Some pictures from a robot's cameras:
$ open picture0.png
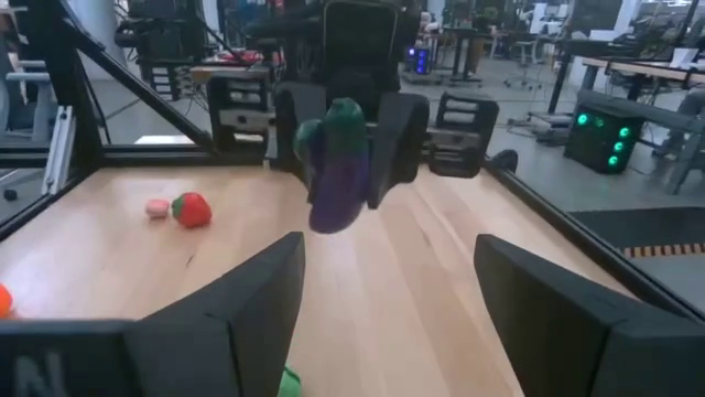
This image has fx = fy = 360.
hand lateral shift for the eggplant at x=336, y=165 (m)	0.017 to the left
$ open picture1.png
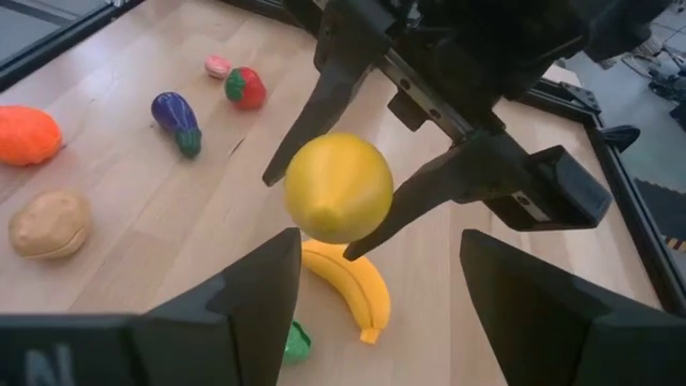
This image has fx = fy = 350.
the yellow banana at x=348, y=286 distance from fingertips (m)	0.174
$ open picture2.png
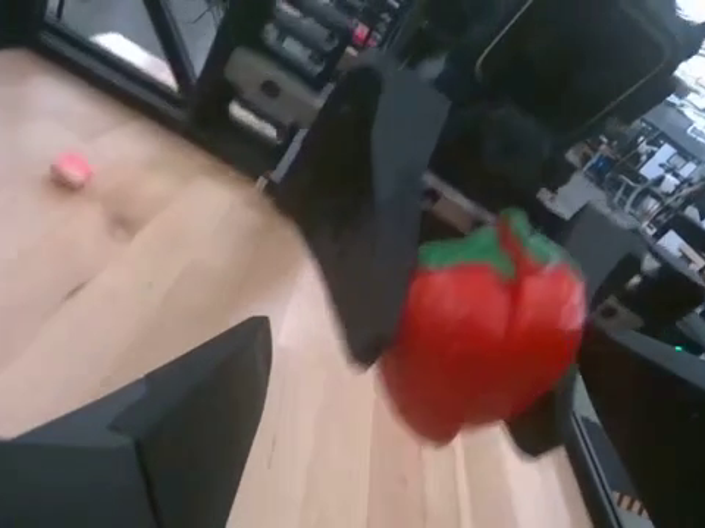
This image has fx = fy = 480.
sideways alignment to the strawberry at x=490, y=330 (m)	0.014 to the right
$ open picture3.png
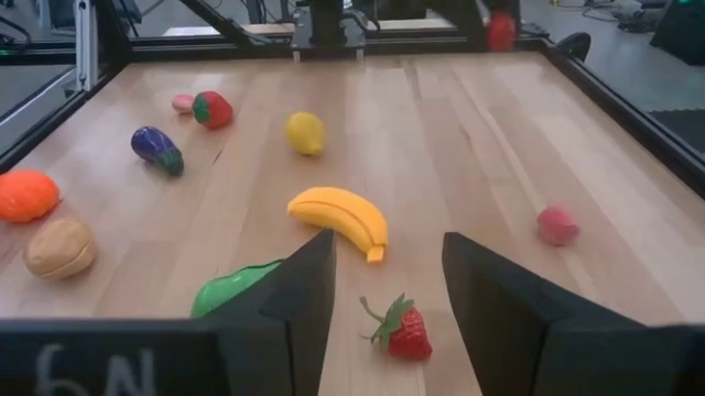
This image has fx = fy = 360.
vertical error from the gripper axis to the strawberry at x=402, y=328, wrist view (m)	0.097 down
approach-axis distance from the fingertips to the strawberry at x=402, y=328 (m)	0.081
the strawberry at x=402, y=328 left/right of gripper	right
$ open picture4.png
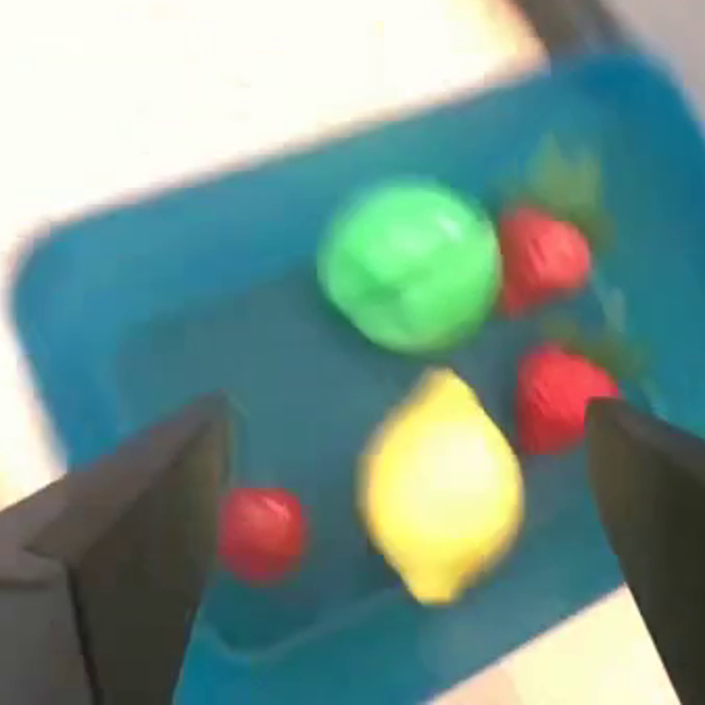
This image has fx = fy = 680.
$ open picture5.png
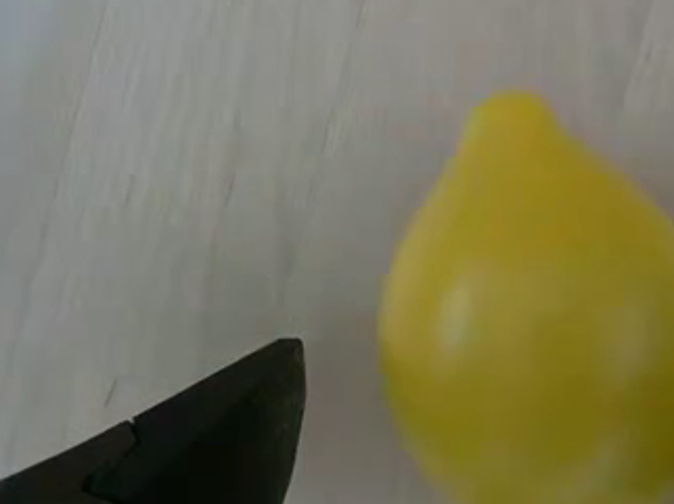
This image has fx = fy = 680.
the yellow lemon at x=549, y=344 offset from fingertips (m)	0.004 to the right; 0.019 up; 0.026 back
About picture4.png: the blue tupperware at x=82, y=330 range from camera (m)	0.193
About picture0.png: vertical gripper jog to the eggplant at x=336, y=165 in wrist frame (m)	0.015 up
